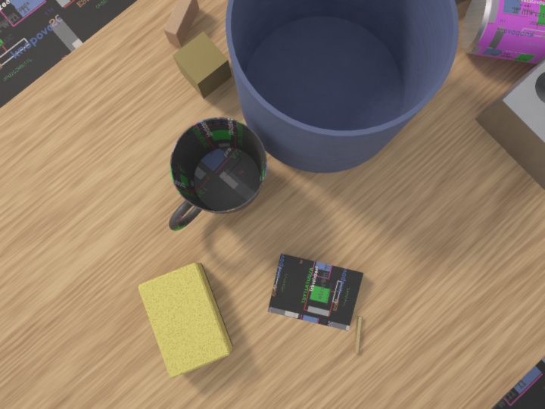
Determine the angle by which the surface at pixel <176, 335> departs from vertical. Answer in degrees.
90
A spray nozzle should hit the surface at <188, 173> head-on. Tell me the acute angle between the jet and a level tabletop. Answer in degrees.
7
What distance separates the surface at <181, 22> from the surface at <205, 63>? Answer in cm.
6.8
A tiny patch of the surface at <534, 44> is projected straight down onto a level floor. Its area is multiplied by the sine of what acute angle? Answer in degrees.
32
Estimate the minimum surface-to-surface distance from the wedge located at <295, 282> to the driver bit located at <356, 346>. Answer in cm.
0.6
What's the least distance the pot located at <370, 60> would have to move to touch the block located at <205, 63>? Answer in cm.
1.2
